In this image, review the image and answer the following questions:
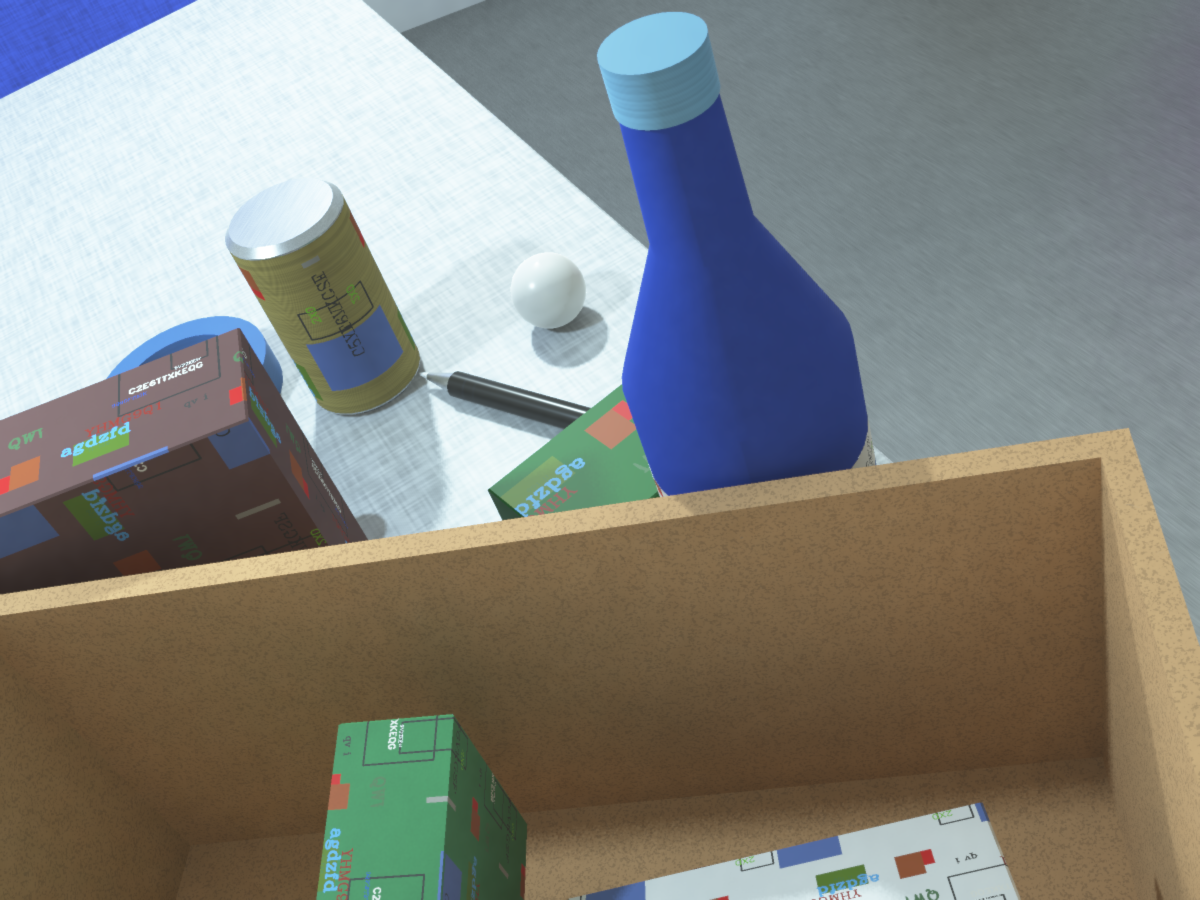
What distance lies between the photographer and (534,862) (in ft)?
1.752

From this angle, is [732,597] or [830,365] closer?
[830,365]

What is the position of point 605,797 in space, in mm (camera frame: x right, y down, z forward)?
(2, 140, 539)

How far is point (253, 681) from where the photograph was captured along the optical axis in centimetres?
48.9

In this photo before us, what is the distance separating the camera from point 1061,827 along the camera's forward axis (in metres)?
0.487

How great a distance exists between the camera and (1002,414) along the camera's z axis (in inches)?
63.17

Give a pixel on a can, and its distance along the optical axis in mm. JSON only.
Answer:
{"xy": [324, 294], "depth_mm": 698}

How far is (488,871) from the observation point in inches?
17.09

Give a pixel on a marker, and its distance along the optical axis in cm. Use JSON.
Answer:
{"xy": [508, 398], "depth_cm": 71.6}

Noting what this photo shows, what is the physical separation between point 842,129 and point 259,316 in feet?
4.709

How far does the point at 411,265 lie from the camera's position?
0.850m

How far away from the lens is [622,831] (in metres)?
0.533

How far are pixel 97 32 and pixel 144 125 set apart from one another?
18.8 centimetres

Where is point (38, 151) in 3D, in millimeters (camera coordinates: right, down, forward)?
(-465, -247, 1108)

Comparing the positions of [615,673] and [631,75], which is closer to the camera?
[631,75]

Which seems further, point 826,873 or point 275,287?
point 275,287

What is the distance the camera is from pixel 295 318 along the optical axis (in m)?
0.707

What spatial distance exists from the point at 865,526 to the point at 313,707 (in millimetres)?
220

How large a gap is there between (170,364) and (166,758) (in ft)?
0.517
